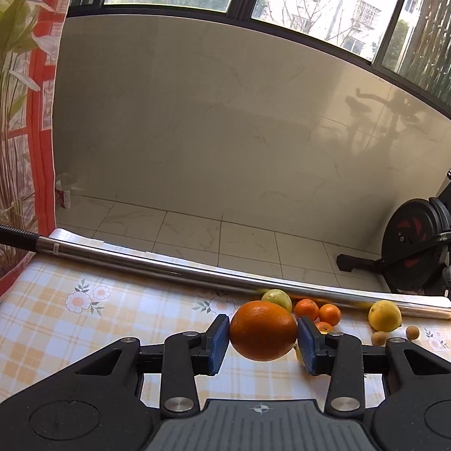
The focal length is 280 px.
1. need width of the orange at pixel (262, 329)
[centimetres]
3.0 cm
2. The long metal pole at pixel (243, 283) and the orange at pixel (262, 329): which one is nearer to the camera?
the orange
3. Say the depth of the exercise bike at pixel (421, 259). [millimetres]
1120 mm
